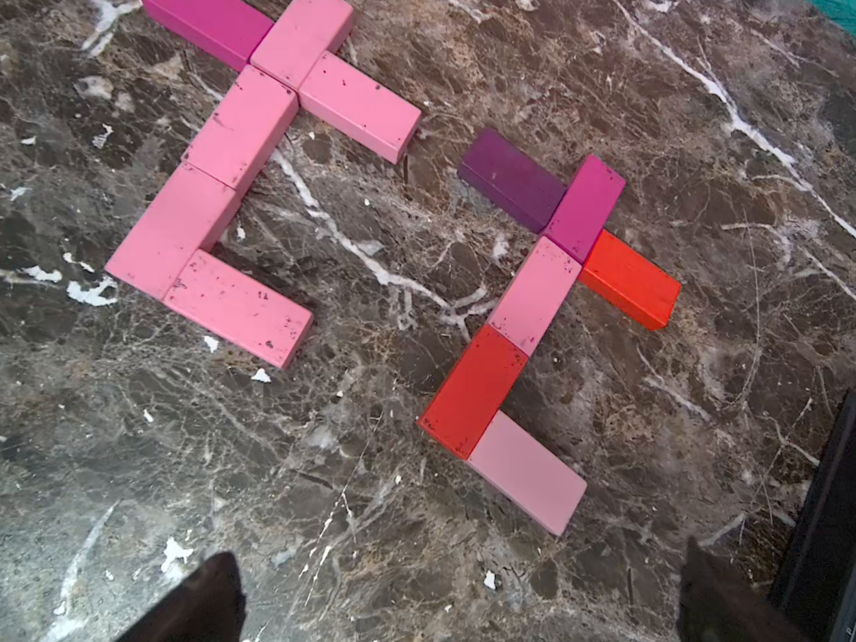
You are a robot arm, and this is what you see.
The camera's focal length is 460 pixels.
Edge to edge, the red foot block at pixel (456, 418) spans 1.2 inches.
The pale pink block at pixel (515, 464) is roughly 1.2 inches across.
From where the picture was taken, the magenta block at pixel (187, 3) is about 9.5 inches away.
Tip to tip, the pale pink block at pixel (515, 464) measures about 2.3 inches.
